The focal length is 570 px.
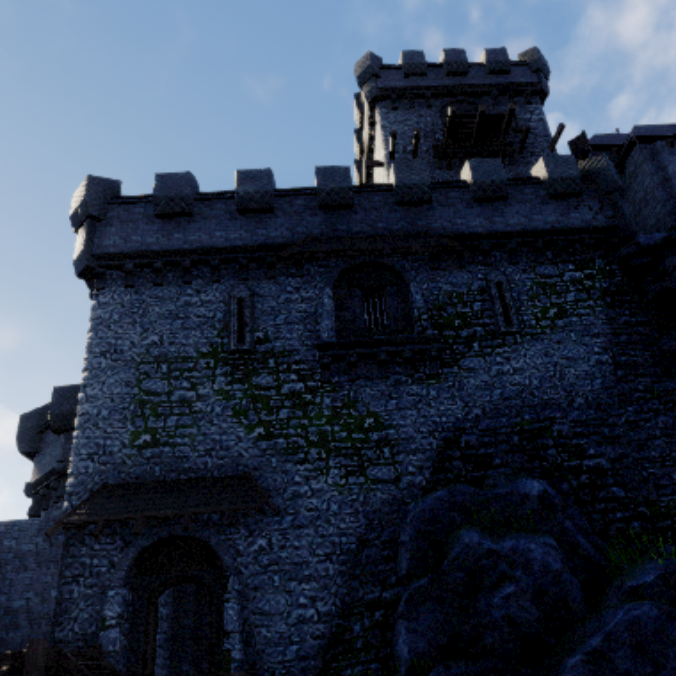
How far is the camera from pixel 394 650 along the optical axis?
1275cm

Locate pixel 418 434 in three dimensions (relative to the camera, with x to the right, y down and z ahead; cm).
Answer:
(261, 312, 1782)

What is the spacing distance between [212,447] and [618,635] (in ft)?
40.3

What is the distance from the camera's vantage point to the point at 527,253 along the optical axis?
70.8ft

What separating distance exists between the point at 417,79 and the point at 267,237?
19131mm

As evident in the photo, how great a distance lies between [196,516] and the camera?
54.7 ft

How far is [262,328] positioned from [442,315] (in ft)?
20.7

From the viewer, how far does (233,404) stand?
1856 cm

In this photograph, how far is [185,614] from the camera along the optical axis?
2031 centimetres

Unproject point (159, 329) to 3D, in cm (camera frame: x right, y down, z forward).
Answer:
(-606, -20, 2014)

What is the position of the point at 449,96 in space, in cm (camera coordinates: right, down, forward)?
(669, -1412, 3486)

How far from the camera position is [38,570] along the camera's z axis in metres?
15.9

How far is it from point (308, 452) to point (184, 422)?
4.10 m

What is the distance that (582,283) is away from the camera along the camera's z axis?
68.2 feet

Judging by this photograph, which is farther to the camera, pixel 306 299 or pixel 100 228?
pixel 100 228

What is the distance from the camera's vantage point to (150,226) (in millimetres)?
22035

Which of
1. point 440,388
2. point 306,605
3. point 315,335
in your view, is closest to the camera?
point 306,605

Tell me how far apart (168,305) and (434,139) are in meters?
19.6

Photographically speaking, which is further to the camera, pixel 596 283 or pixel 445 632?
pixel 596 283

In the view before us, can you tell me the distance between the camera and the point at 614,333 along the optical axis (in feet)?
64.0

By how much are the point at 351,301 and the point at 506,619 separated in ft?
41.2

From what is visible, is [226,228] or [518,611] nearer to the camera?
[518,611]

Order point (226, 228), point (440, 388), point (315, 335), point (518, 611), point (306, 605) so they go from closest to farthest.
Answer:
point (518, 611) < point (306, 605) < point (440, 388) < point (315, 335) < point (226, 228)
